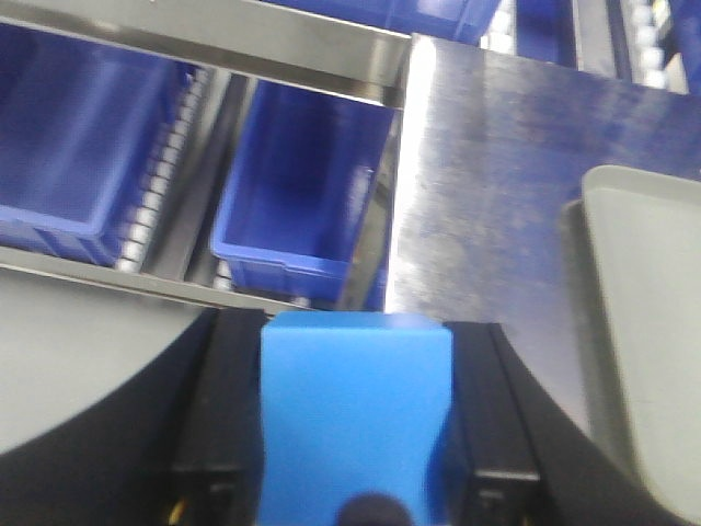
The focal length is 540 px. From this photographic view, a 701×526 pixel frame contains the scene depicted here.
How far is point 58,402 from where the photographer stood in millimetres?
1004

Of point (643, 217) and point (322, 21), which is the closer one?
point (643, 217)

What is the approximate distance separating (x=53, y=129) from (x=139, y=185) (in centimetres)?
25.0

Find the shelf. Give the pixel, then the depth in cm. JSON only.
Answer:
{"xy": [274, 37], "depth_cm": 53.9}

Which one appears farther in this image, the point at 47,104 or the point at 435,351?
the point at 47,104

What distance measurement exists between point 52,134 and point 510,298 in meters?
0.996

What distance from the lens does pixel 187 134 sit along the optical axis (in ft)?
3.680

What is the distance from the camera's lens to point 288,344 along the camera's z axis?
0.312ft

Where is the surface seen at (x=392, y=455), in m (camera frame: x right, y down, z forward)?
(0.009, 0.037, 0.093)

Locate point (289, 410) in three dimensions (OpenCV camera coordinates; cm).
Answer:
(-0.9, 2.9, 9.3)

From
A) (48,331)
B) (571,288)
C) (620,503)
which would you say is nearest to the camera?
(620,503)

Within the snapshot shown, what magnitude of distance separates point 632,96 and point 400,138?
234 millimetres

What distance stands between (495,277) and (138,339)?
91.6cm

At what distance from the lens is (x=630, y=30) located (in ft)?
1.928

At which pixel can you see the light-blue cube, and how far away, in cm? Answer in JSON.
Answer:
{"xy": [357, 421], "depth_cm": 9.3}

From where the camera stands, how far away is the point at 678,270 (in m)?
0.374

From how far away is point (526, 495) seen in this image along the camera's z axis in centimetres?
7.5

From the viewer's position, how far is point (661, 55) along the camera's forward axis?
586 millimetres

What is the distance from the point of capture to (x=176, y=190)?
1.052 metres
